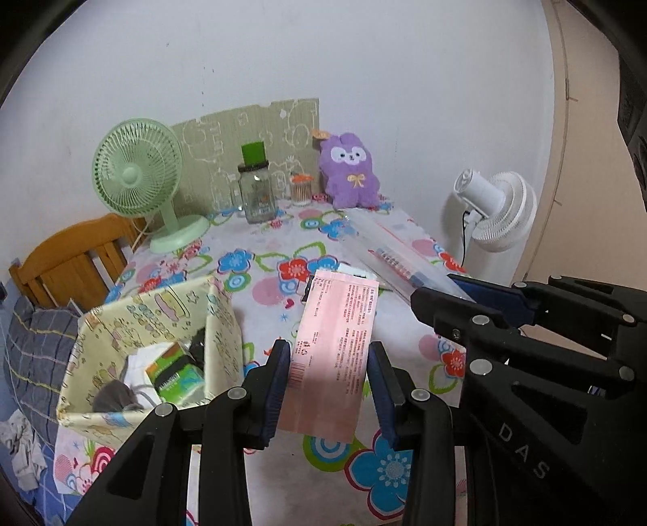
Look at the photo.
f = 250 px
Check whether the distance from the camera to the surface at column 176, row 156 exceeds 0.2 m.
Yes.
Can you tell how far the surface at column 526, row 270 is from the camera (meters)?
Somewhere near 1.008 m.
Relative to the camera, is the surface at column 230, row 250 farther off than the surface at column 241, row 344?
Yes.
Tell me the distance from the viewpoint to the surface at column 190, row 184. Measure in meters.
I'd say 0.582 m.
